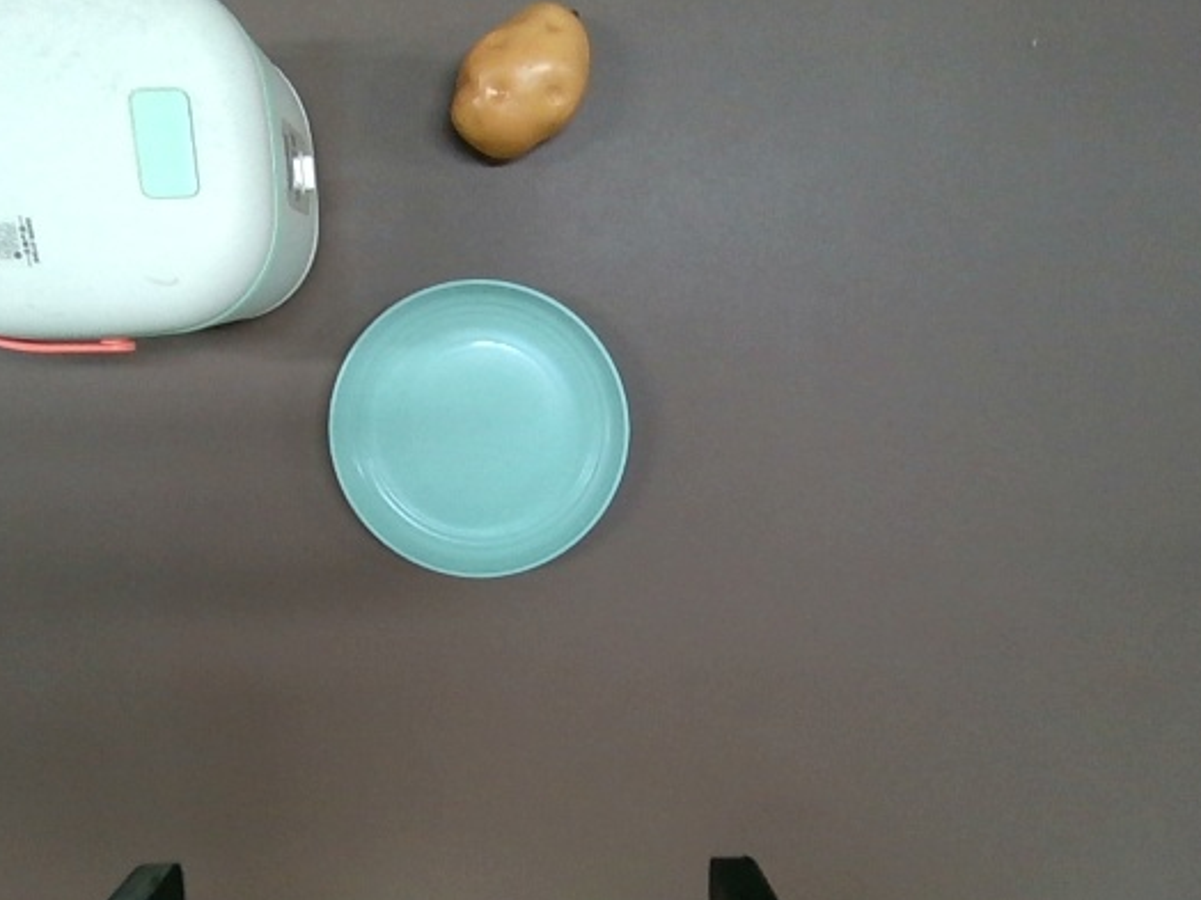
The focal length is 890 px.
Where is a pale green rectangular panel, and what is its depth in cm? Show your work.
Position in the image: (163, 143)
Endpoints: (136, 146), (193, 140)
Span in the image = sqrt((193 - 136)**2 + (146 - 140)**2) = 57 px
Physical span ~ 2.5 cm
Depth = focal length * physical span / span in the image = 890 * 2.5 / 57 = 39.0 cm
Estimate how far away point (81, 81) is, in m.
0.376
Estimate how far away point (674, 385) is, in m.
0.595
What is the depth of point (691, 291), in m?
0.579
